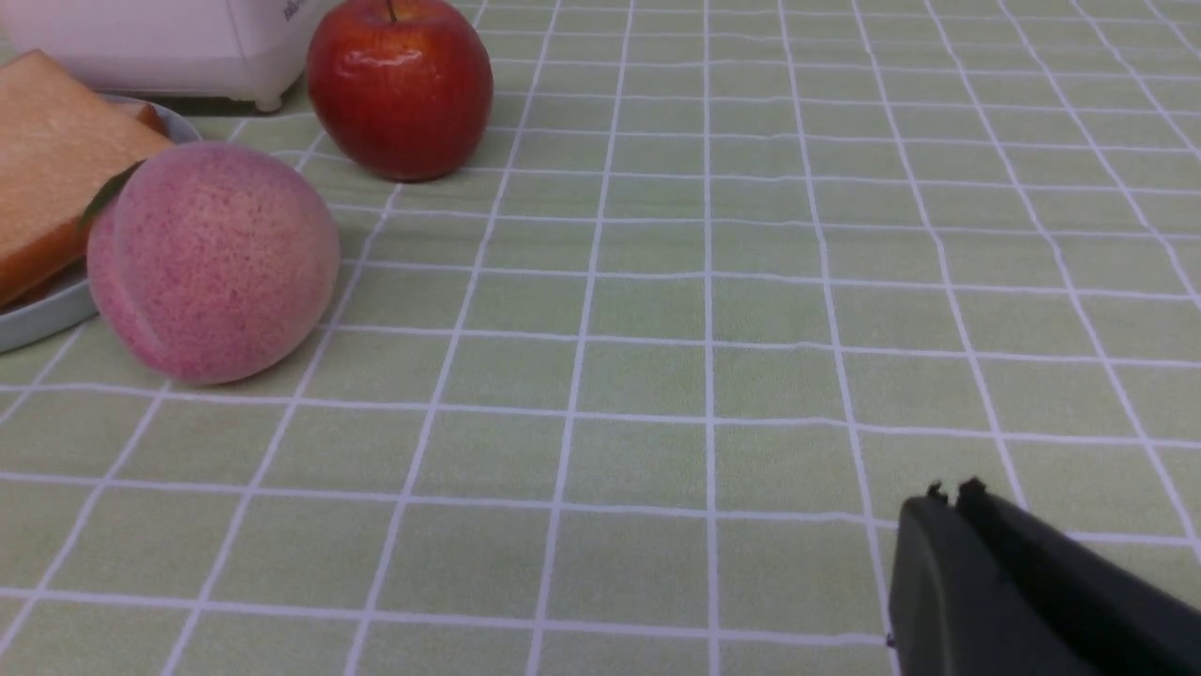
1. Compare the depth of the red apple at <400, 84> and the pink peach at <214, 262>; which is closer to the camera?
The pink peach
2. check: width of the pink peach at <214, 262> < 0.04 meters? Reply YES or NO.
NO
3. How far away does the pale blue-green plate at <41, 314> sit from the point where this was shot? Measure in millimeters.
308 millimeters
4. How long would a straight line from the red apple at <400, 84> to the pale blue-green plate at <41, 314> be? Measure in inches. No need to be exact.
6 inches
